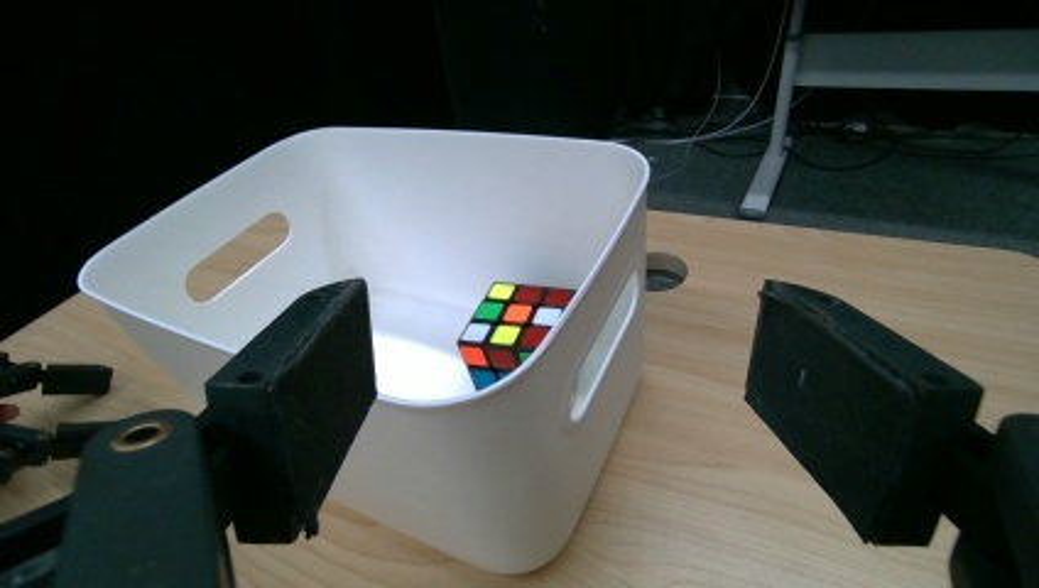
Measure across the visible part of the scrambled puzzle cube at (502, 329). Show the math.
True size ~ 6.5 cm
Opposite edges: (470, 370), (538, 287)
Size in pixels = sqrt((538 - 470)**2 + (370 - 287)**2) = 107 px
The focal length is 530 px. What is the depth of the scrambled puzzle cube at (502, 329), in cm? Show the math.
Distance from the camera = focal length * true size / size in pixels = 530 * 6.5 / 107 = 32.2 cm
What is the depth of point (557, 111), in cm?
170.7
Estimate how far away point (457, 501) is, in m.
0.206
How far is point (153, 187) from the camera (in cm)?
93.7
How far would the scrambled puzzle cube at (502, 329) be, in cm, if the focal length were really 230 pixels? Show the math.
Distance from the camera = focal length * true size / size in pixels = 230 * 6.5 / 107 = 14.0 cm
